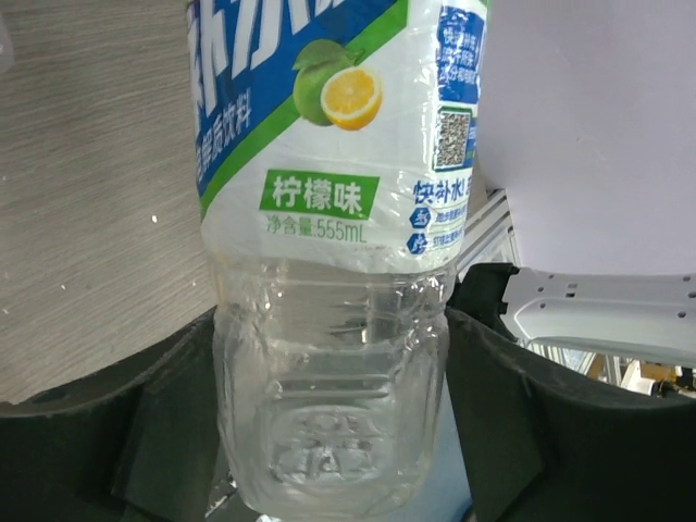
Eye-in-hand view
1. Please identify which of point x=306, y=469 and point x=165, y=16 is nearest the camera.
point x=306, y=469
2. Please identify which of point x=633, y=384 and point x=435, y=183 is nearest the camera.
point x=435, y=183
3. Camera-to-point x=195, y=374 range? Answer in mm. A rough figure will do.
about 106 mm
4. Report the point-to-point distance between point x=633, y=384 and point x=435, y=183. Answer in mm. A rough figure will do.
about 1463 mm
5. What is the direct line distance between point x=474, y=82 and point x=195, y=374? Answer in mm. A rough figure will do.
about 95 mm
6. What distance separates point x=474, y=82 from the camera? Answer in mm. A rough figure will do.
about 92 mm
